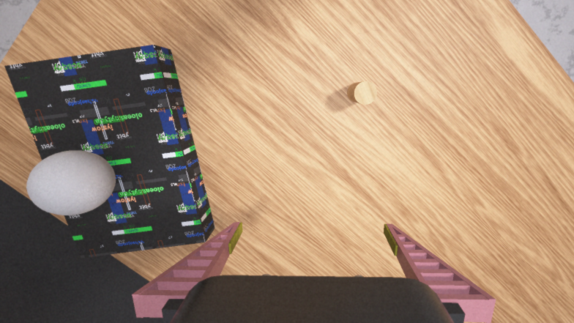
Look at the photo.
How far forward is the book, measured from the fingertips along where the gripper points?
5.2 inches
My camera shows the cylinder; should I move up or down in this frame to point straight at it?
up
How far is it from the fingertips to the ball?
9.4 inches
Vertically, in the tool's frame, how far is it from the tool tip's line to the book?
up by 1.4 inches
How far would my fingertips travel in a straight line to get to pixel (273, 137)?
7.1 inches
How far above or below the gripper's pointing line does pixel (211, 9) sit in the in-hand camera?
up by 6.9 inches
7 inches forward along the gripper axis — would that still leave it short of the cylinder? Reply YES or NO.
NO
